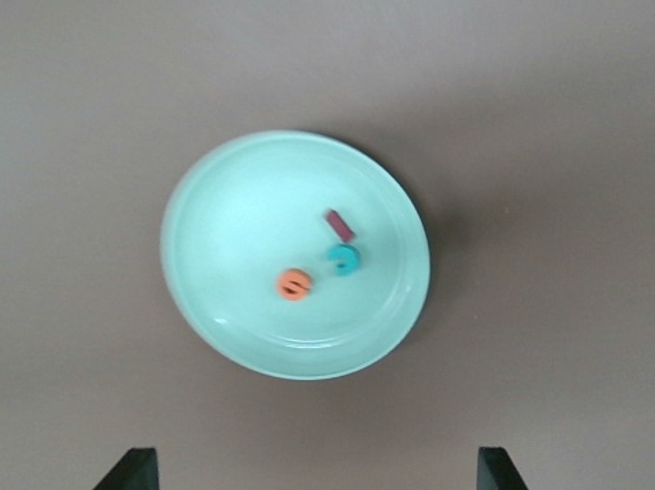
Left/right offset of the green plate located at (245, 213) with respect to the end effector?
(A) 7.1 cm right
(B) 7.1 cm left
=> B
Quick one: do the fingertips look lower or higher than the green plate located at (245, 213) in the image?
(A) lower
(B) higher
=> A
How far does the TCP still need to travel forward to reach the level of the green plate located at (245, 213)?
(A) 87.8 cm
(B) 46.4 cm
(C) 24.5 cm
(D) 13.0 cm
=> C
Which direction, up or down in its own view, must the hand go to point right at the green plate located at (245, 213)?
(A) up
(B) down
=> A
